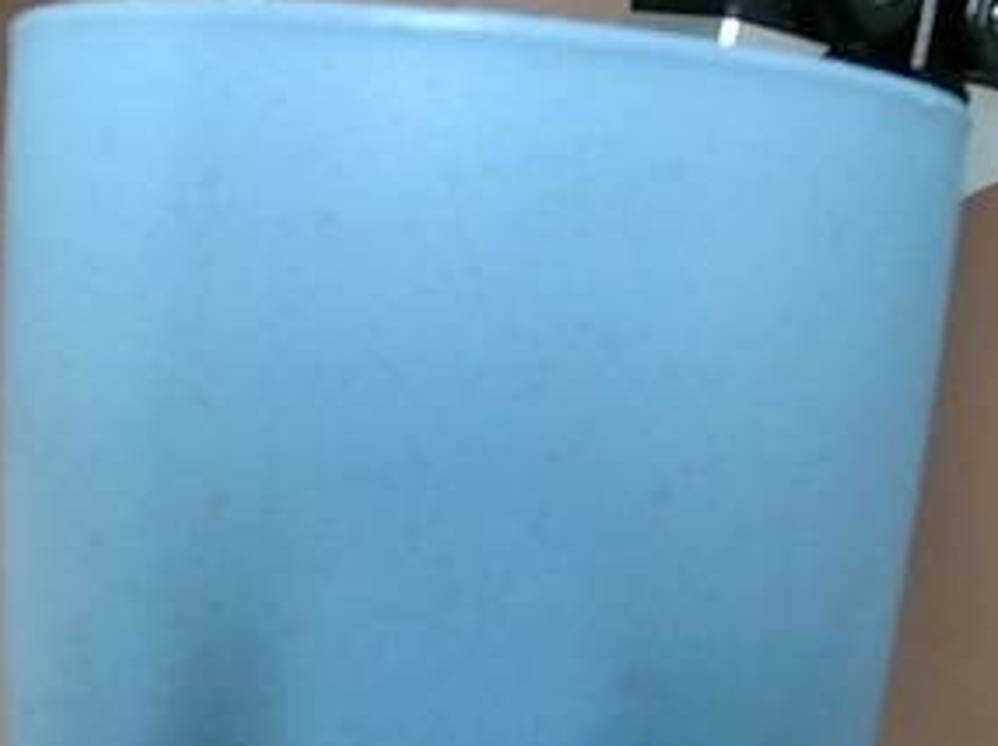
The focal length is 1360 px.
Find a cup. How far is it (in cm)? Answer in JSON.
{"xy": [474, 362], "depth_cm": 8.4}
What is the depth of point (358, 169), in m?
0.082
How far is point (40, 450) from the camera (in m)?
0.094
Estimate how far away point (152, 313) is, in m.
0.087
